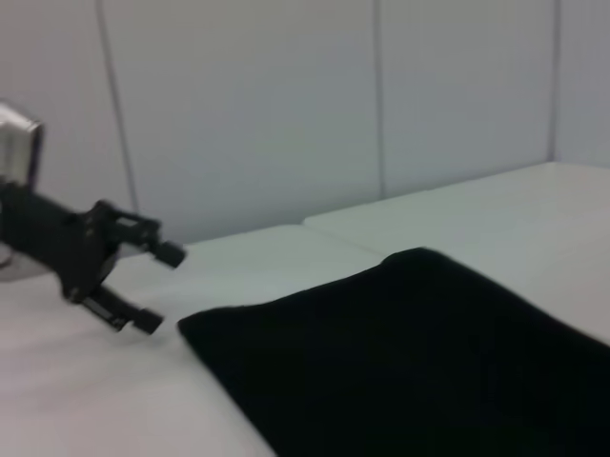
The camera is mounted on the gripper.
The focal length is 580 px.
Depth estimate for the spot at pixel x=351, y=173, please.
It's roughly 92.4 centimetres from the lens.
At what distance from the camera does the spot at pixel x=7, y=407 appear?
Looks like 40.7 centimetres.
Does the spot at pixel x=196, y=136 lie farther from the camera than the spot at pixel x=173, y=357? Write 1 for yes and 0 for no.
1
Would you say the spot at pixel x=566, y=339 sits under 70 centimetres away from the camera? Write 1 for yes and 0 for no.
1
what is distance of the spot at pixel x=275, y=153 to the camera
Looks like 85.5 centimetres.
How far into the scene is the spot at pixel x=210, y=172, counting from the camera?
The camera is 81.6 centimetres from the spot at pixel x=210, y=172.
